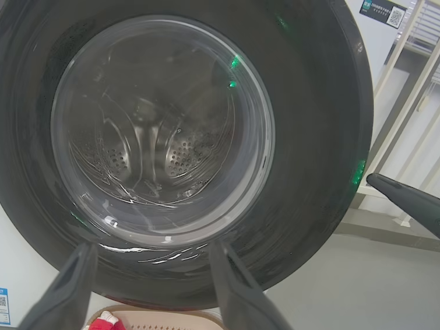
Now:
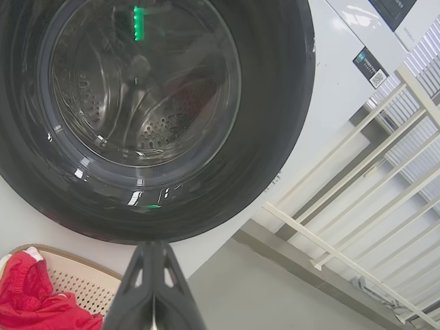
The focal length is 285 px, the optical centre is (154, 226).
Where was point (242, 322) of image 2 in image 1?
[343, 314]
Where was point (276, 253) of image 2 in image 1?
[350, 225]
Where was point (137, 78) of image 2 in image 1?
[146, 117]
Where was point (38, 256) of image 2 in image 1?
[113, 319]
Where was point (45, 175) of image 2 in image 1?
[94, 243]
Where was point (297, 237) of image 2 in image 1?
[368, 200]
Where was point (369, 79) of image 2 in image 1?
[387, 22]
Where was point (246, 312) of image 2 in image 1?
[343, 301]
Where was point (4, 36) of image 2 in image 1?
[18, 139]
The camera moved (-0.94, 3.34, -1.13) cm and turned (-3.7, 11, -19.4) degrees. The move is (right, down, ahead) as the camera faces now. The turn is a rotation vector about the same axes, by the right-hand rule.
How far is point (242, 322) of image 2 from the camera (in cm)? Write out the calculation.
Match in image 1: (343, 314)
Lens distortion: small
Corrected for the turn = (343, 314) rotated by (3.7, -11, 19.4) degrees = (239, 330)
Shift in y = 330 - 322 = 8 px, too small to triangulate
Depth ≈ 106.8 cm
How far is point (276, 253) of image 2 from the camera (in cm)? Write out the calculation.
Match in image 1: (350, 225)
Lens distortion: small
Corrected for the turn = (350, 225) rotated by (3.7, -11, 19.4) degrees = (272, 258)
Shift in y = 258 - 253 = 5 px, too small to triangulate
Depth ≈ 172.3 cm
